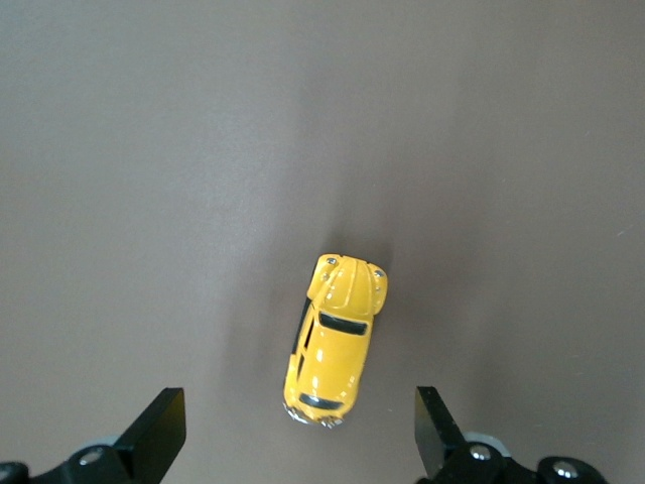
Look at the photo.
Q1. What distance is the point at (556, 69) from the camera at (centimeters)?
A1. 25.3 cm

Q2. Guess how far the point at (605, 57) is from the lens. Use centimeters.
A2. 25.5 cm

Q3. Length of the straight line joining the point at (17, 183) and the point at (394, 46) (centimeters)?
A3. 24.6 cm

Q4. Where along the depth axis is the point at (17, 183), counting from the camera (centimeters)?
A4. 23.4 cm

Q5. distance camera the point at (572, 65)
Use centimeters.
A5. 25.4 cm

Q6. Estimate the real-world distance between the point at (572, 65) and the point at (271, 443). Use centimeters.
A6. 31.8 cm

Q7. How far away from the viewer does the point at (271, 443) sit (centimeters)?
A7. 25.6 cm

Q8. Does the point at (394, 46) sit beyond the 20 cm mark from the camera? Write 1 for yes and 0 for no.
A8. 1

